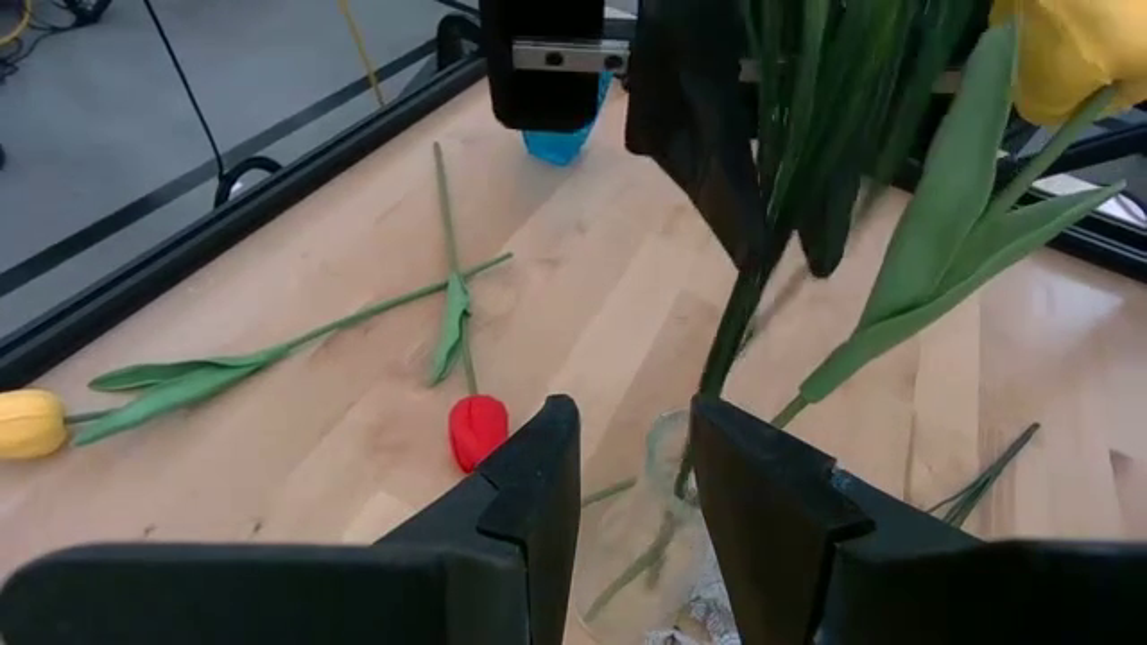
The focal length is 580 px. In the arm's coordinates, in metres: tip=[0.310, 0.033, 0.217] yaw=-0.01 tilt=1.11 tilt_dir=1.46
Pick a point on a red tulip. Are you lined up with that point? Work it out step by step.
Red tulip: pixel (479, 418)
Spot straight below the gripper: below the image
Offset right in the image ≈ -0.031 m
Offset up in the image ≈ 0.130 m
Image right, in the arm's axes = (cos(yaw), sin(yaw)) = (cos(-0.01), sin(-0.01)) = (1.000, -0.010)
Image up, in the arm's axes = (-sin(yaw), cos(yaw)) = (0.010, 1.000)
Move = offset right * image right + offset up * image up = -0.031 * (1.000, -0.010) + 0.130 * (0.010, 1.000) = (-0.030, 0.130) m
Goal = tip + move = (0.310, 0.033) + (-0.030, 0.130) = (0.280, 0.163) m
Distance to move = sqrt((-0.030)^2 + 0.130^2) = 0.133 m
Lined up (within 0.02 m)? 0.133 >= 0.02, so no
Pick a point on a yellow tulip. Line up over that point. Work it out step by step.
Yellow tulip: pixel (33, 432)
Spot straight below the gripper: below the image
Offset right in the image ≈ -0.255 m
Offset up in the image ≈ 0.101 m
Image right, in the arm's axes = (cos(yaw), sin(yaw)) = (cos(-0.01), sin(-0.01)) = (1.000, -0.010)
Image up, in the arm's axes = (-sin(yaw), cos(yaw)) = (0.010, 1.000)
Move = offset right * image right + offset up * image up = -0.255 * (1.000, -0.010) + 0.101 * (0.010, 1.000) = (-0.254, 0.104) m
Goal = tip + move = (0.310, 0.033) + (-0.254, 0.104) = (0.056, 0.137) m
Distance to move = sqrt((-0.254)^2 + 0.104^2) = 0.274 m
Lined up to begin with (within 0.02 m)? 0.274 >= 0.02, so no
